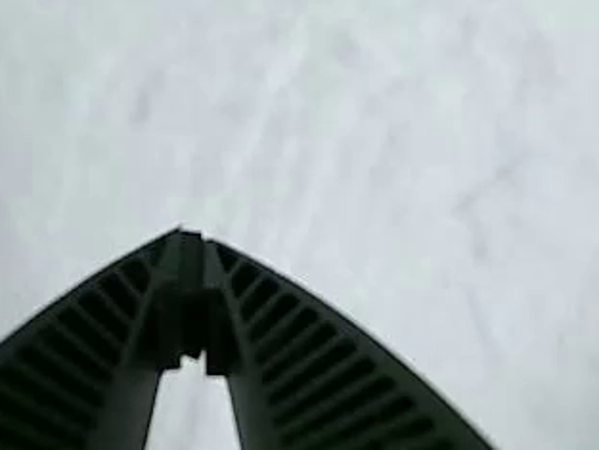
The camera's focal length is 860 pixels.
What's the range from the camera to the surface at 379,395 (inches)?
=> About 3.9 inches.
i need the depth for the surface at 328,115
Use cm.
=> About 18.4 centimeters.
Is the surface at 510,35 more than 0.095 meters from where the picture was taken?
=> Yes.
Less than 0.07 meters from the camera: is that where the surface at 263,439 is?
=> No.
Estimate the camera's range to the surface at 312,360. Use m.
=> About 0.103 meters.
